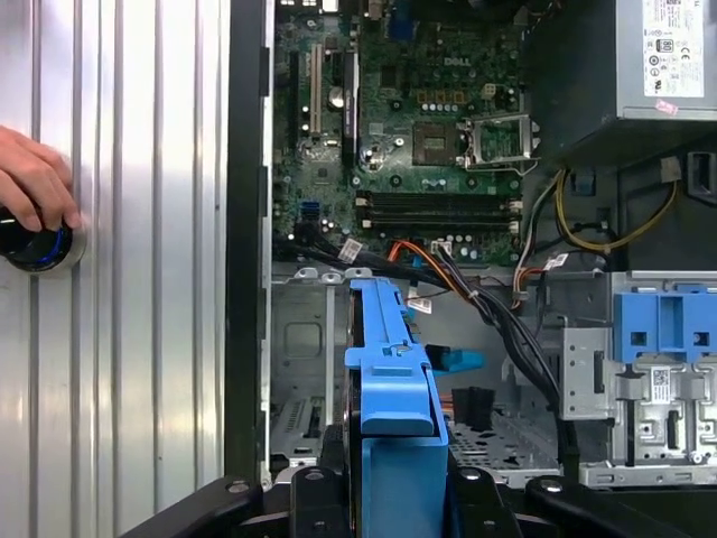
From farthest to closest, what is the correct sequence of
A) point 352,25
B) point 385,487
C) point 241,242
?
point 352,25 → point 241,242 → point 385,487

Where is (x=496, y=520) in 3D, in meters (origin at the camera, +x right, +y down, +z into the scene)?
(0.029, 0.051, 0.092)

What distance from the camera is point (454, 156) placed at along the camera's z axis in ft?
1.42

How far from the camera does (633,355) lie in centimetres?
28.3

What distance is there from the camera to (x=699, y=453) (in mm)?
292

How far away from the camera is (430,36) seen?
0.44 m

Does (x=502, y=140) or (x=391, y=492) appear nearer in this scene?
(x=391, y=492)

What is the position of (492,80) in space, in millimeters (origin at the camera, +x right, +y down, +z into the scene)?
(136, -193, 439)

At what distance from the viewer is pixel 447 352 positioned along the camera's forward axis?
0.805 ft

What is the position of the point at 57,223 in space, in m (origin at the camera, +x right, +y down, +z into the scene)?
(-0.273, -0.046, 0.403)

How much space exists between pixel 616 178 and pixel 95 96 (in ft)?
1.76

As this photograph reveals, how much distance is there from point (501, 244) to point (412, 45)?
21.6cm

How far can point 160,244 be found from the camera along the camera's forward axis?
44.1 cm

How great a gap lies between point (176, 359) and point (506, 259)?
0.34 metres

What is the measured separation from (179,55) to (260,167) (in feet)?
0.86

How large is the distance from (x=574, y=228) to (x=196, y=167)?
15.19 inches

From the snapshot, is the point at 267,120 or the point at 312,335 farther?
the point at 312,335

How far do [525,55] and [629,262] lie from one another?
0.23m

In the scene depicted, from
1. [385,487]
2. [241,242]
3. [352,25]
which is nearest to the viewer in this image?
[385,487]

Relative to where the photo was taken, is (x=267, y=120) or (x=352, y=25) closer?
(x=267, y=120)

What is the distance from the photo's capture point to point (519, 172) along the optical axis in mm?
421

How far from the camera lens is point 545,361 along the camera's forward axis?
336mm

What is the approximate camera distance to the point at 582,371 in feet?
0.95
